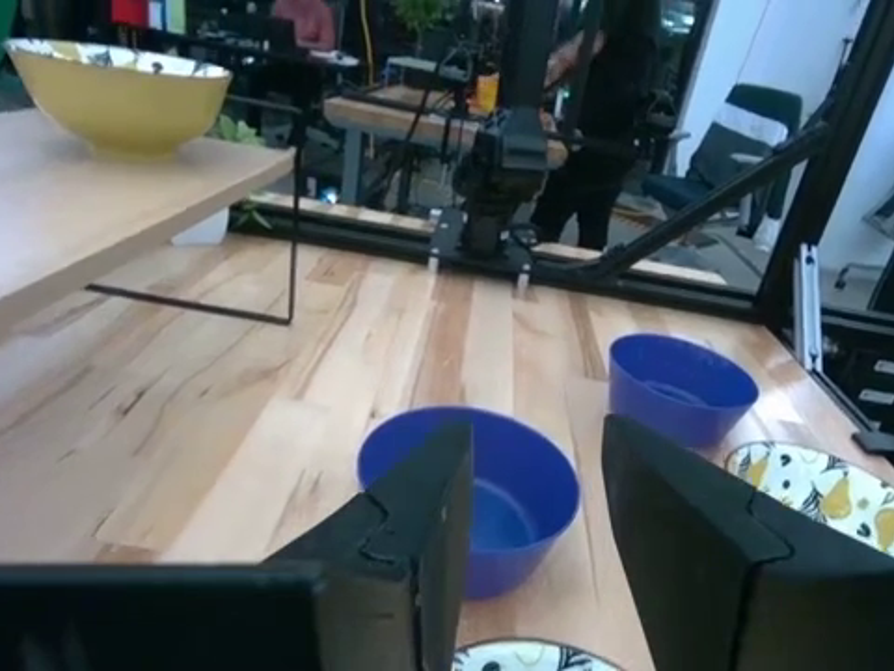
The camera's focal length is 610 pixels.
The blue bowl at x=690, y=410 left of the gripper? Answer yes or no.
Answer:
No
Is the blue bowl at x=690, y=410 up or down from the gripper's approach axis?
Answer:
down
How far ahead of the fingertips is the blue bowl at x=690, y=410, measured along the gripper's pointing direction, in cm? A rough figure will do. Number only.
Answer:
31
